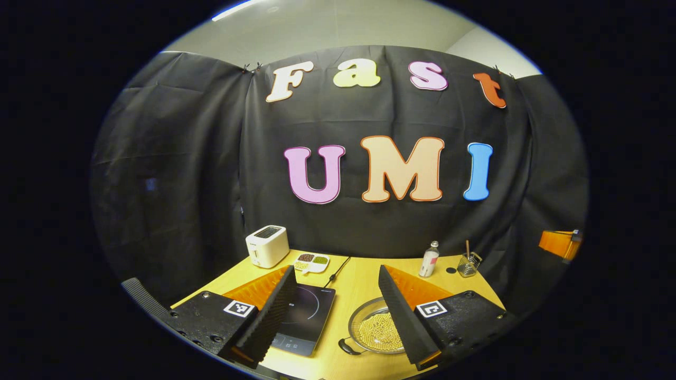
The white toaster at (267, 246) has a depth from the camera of 64.8 cm.
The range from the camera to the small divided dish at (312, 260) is 74.6 cm.
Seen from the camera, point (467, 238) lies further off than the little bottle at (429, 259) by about 8.7 cm.
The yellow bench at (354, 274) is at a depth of 65.2 cm.
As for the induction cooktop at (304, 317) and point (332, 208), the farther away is point (332, 208).
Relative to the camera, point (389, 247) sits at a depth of 74.0 cm.
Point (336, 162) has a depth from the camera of 71.5 cm.
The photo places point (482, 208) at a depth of 57.9 cm.
